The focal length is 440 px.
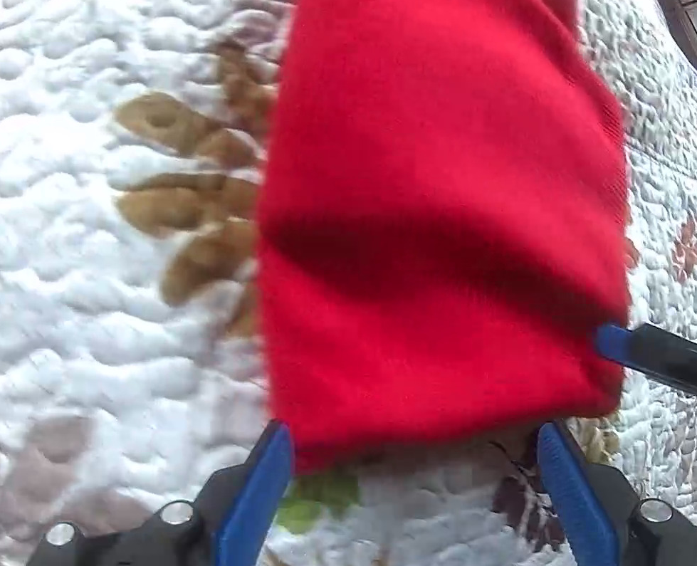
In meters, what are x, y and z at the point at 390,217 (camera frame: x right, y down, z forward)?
(0.015, -0.024, 0.156)

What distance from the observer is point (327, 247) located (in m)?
0.155

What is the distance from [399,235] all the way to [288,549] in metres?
0.131

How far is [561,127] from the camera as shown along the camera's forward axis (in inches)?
8.20

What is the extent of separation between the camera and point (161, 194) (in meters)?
0.154

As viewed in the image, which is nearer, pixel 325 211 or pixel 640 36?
pixel 325 211

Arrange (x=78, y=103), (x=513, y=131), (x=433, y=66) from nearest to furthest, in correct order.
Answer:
(x=78, y=103) < (x=433, y=66) < (x=513, y=131)

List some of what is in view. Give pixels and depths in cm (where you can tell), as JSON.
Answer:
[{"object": "red knit garment", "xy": [443, 210], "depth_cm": 16.2}, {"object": "white quilt", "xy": [30, 267]}]

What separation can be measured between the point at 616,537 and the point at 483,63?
19.6cm

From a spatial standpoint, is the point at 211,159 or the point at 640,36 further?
the point at 640,36

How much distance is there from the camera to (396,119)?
158mm

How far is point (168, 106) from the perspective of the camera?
0.155 m

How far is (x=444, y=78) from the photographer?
0.169m

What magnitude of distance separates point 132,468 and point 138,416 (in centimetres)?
1.9

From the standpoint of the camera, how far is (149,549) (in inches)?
2.56

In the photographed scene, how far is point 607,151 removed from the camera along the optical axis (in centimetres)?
23.3

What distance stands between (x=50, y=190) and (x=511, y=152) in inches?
7.77

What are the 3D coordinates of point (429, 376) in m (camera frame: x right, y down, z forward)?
(0.031, 0.036, 0.166)
